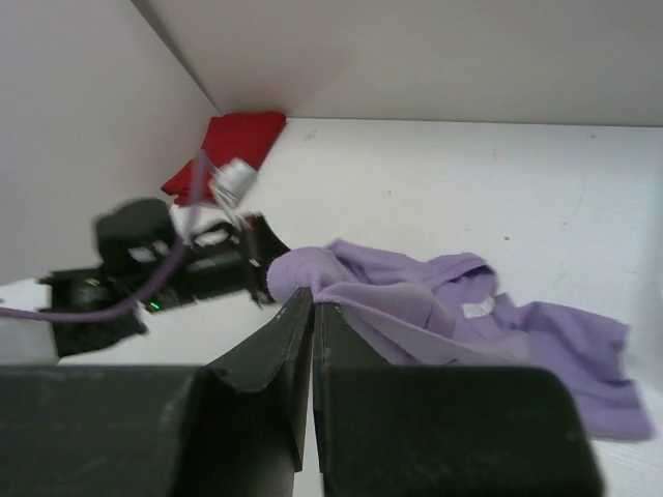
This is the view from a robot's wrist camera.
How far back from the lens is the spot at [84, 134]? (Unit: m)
around 0.737 m
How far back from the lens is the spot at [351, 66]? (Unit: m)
around 0.688 m
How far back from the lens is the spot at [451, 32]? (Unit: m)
around 0.559 m
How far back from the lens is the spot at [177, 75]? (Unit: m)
around 0.871 m
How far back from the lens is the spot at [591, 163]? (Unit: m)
around 0.557 m
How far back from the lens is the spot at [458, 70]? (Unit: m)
around 0.605 m
